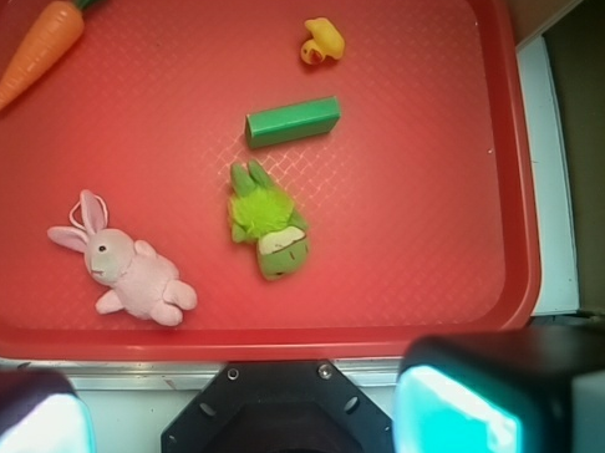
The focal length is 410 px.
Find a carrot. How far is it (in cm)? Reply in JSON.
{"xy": [40, 47], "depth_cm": 29.8}
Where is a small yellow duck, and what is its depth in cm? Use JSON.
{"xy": [325, 41], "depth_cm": 29.9}
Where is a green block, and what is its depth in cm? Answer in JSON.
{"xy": [291, 121], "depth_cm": 28.5}
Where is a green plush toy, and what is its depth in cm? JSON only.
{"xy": [267, 227], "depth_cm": 28.4}
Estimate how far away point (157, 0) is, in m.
0.319
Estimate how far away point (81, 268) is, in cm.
29.8
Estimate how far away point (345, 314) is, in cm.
29.8
